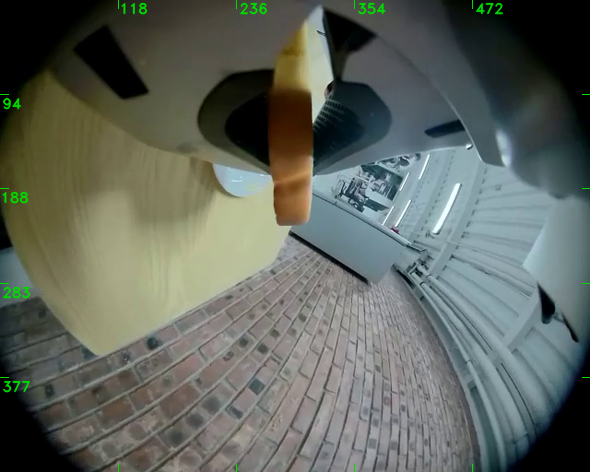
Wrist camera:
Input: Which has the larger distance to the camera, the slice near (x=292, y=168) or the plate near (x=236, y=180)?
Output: the plate
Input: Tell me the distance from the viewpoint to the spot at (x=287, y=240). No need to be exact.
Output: approximately 1.6 m
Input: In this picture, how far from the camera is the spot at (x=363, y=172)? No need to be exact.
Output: approximately 4.8 m
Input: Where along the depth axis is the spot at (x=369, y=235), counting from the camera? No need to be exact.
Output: approximately 1.4 m
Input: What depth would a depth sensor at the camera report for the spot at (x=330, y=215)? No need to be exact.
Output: approximately 1.5 m
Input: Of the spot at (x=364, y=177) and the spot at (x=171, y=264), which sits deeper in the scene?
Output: the spot at (x=364, y=177)
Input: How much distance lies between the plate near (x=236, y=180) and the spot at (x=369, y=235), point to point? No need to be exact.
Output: approximately 1.5 m
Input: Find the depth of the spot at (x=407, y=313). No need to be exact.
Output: approximately 1.2 m
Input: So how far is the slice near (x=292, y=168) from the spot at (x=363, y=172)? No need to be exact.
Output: approximately 6.0 m
